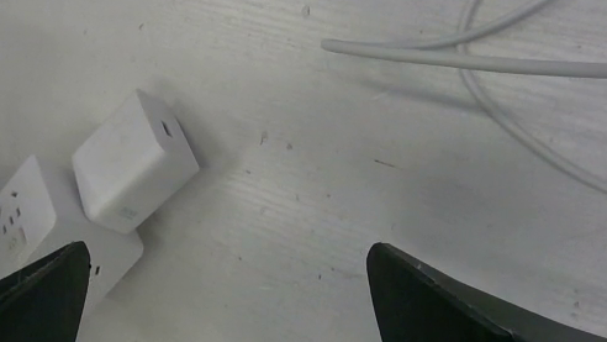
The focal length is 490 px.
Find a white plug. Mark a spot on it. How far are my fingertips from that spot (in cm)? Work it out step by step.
Where the fingertips would meet: pixel (227, 255), depth ≈ 14.9 cm
White plug: pixel (136, 161), depth ≈ 23.3 cm
Forward = object depth - fingertip depth = 23.3 - 14.9 = 8.4 cm
Right of the fingertips ≈ -4.4 cm
Down from the fingertips ≈ -3.5 cm
Straight-line distance = √(forward² + right² + down²) = √(8.4² + (-4.4)² + (-3.5)²) = 10.1 cm
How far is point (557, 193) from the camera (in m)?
0.196
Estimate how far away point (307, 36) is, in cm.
23.6
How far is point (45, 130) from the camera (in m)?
0.331
